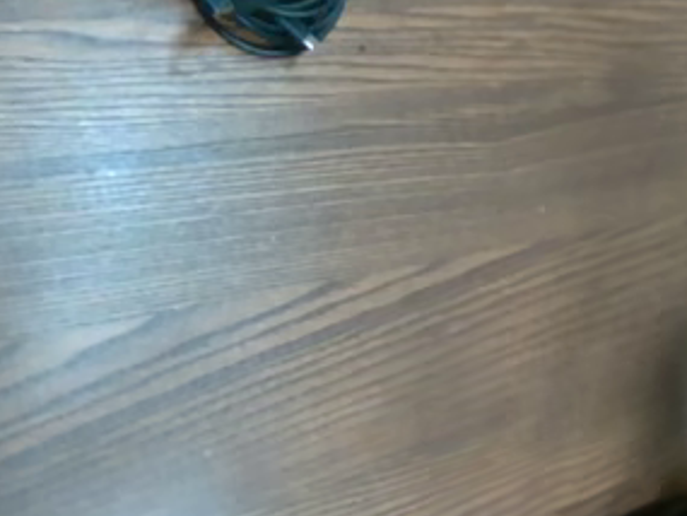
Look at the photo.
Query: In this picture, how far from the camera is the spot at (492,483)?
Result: 51.3 centimeters
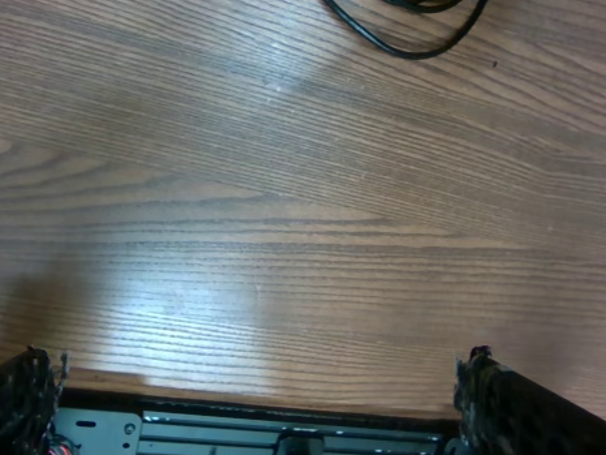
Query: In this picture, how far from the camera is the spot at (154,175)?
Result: 30.9 centimeters
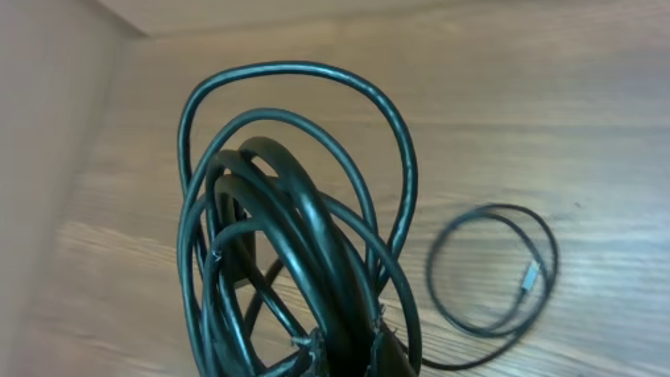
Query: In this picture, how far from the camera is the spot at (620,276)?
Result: 35.9 centimeters
